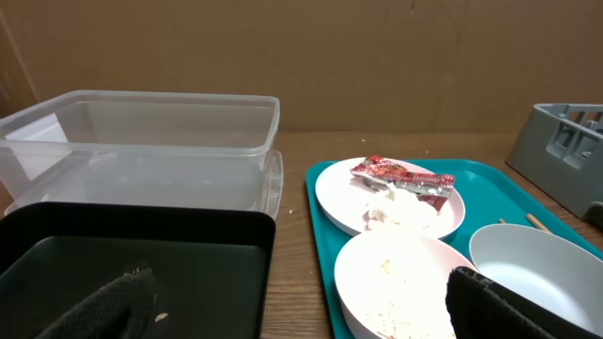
Calculate the distance from the white bowl at (400, 283) to the surface at (448, 48).
=> 46.9 centimeters.
Range to the surface at (335, 183)?
=> 43.4 centimeters.
Which is nearer in depth, the wrapper at (400, 176) or the cardboard wall at (311, 56)?
=> The wrapper.
Estimate the distance from the camera to the surface at (511, 126).
=> 65.3 centimeters.
Need depth of the white bowl at (400, 283) from the camera.
=> 28.1 centimeters.
the depth at the surface at (577, 153)?
=> 41.1 centimeters.
If I'm looking through this camera, how far away is the surface at (448, 48)?
=> 56.2 centimeters.
